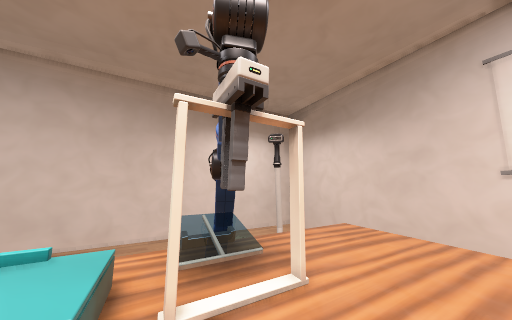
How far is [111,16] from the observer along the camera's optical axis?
1924 mm

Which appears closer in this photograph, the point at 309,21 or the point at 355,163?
the point at 309,21

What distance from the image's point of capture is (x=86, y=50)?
2425 millimetres

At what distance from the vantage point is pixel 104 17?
193.7cm

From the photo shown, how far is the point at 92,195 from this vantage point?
2674 millimetres

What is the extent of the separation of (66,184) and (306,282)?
3.563 metres

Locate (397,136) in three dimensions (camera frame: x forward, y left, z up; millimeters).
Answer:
(2489, -1948, 324)

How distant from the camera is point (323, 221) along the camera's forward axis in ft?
11.400

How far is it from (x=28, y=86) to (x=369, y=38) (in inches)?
178.13

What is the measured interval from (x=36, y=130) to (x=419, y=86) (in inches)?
201.62

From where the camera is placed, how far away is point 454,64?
6.714ft

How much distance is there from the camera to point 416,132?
7.570ft

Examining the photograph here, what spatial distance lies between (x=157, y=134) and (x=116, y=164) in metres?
0.771

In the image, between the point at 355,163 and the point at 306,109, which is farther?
the point at 306,109

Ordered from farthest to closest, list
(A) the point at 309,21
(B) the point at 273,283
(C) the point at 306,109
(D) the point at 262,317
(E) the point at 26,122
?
1. (C) the point at 306,109
2. (E) the point at 26,122
3. (A) the point at 309,21
4. (B) the point at 273,283
5. (D) the point at 262,317

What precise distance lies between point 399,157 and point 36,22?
15.249 ft

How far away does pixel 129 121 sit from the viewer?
2996 mm

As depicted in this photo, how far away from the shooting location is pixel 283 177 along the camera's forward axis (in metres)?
4.382

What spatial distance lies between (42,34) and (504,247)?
5.405 m

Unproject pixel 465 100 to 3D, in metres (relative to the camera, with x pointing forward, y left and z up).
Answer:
(1.953, -2.263, 0.643)

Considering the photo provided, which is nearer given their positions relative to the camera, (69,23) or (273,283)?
(273,283)

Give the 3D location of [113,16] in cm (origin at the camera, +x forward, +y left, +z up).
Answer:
(192.4, 151.7, 152.7)

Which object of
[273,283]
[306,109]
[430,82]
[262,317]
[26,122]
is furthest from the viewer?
[306,109]
